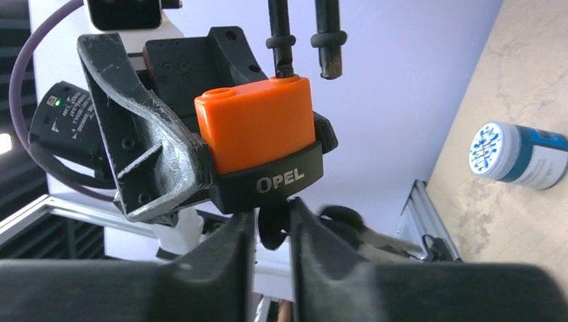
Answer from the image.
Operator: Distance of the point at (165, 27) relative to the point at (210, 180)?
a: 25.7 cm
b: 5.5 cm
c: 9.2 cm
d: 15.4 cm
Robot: d
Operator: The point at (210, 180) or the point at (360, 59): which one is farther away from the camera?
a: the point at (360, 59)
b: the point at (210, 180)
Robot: a
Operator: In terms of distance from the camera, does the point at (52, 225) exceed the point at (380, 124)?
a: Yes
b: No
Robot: a
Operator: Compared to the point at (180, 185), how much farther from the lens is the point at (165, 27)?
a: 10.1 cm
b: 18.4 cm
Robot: a
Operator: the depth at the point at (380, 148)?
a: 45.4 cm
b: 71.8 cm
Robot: b
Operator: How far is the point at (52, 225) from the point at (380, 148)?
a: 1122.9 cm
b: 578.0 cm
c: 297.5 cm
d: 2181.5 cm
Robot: c
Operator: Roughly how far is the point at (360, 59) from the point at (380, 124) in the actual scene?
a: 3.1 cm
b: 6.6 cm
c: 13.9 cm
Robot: c
